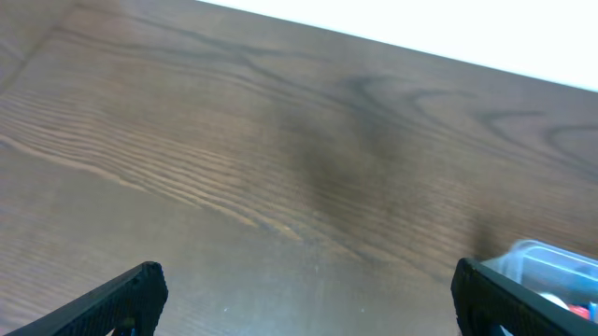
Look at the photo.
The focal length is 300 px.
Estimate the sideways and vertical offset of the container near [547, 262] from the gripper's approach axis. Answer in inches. right: 11.8 and down: 7.6
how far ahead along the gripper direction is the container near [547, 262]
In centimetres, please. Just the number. 20.8
